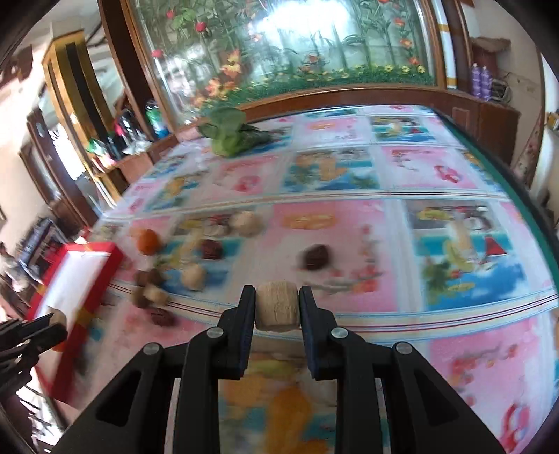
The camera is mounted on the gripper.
> Compare the depth of the surface at (236, 121) and the surface at (356, 189). Which is farther?
A: the surface at (236, 121) B: the surface at (356, 189)
A
> Tell me: the surface at (444, 148) or the surface at (391, 271), which is nearer the camera?
A: the surface at (444, 148) B: the surface at (391, 271)
B
> distance from camera to the surface at (260, 135)?
A: 547 millimeters B: 267 millimeters C: 382 millimeters
C
> Depth of the surface at (350, 316) from the viewer?
A: 362 millimeters B: 83 millimeters C: 136 millimeters D: 222 millimeters
C
